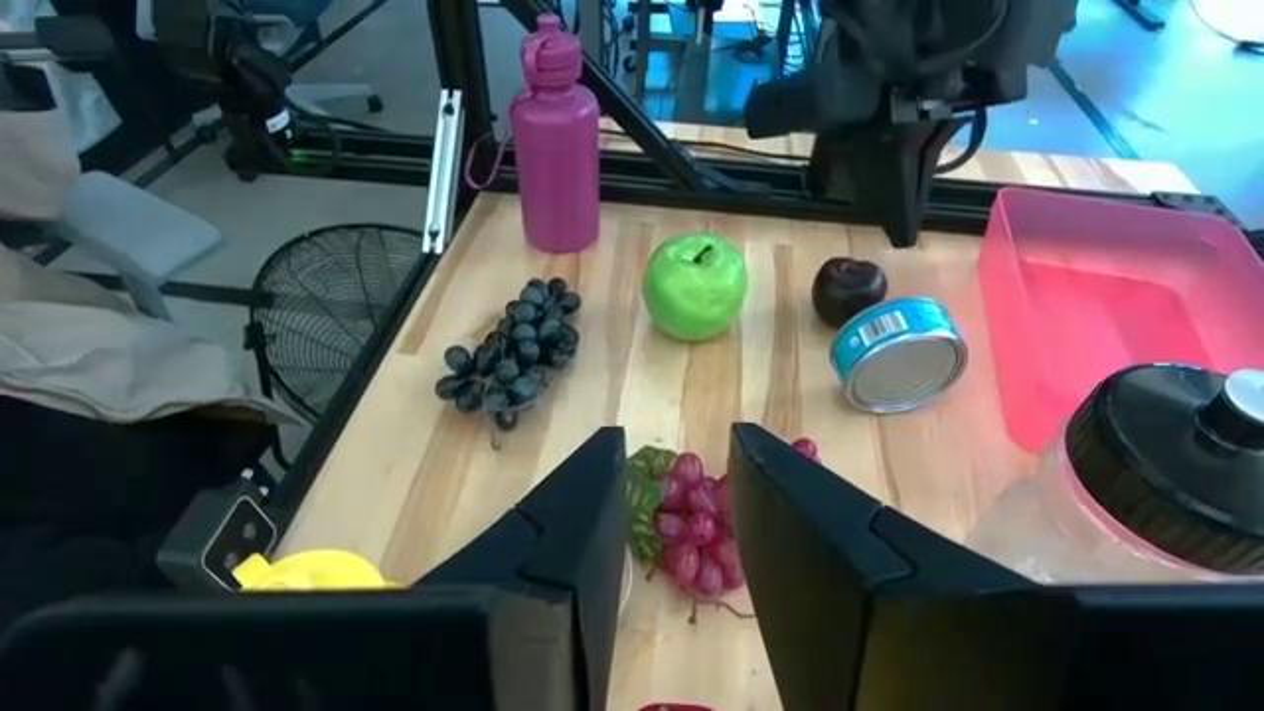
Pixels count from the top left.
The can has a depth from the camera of 414 mm.
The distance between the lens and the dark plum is 495 mm.
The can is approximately 80 mm in width.
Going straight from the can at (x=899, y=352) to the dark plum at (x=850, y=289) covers 94 mm.
